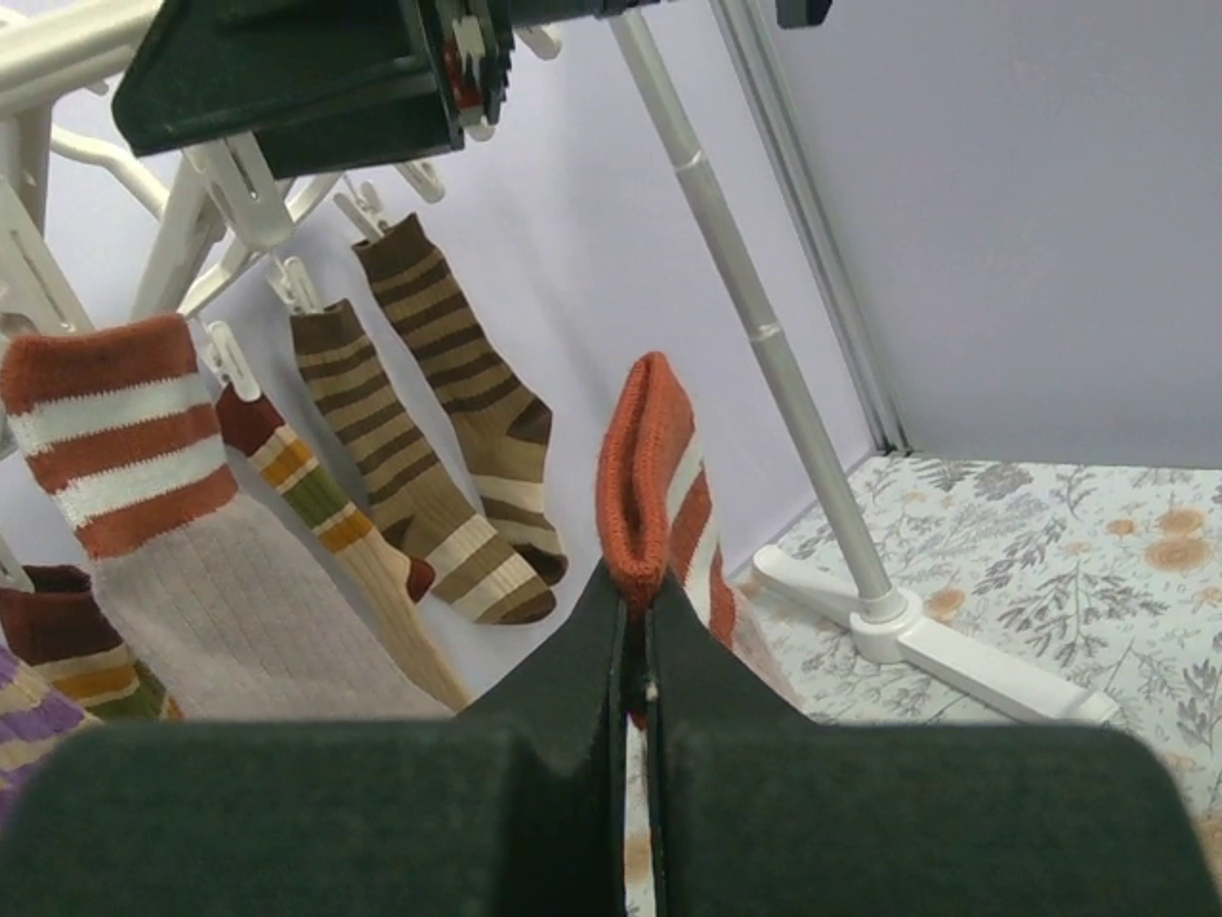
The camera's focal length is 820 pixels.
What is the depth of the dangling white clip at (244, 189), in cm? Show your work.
Actual size ≈ 2.0 cm
Endpoints: (218, 206), (270, 173)
Size in pixels = √((270 − 218)² + (206 − 173)²) = 62 px
Distance = focal length × actual size / size in pixels = 820 × 2.0 / 62 = 26.5 cm
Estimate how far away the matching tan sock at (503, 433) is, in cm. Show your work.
Actual size ≈ 28.4 cm
Endpoints: (397, 225), (567, 558)
Size in pixels = √((567 − 397)² + (558 − 225)²) = 374 px
Distance = focal length × actual size / size in pixels = 820 × 28.4 / 374 = 62.3 cm
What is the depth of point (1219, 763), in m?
0.42
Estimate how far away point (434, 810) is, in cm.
3.2
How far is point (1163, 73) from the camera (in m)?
0.60
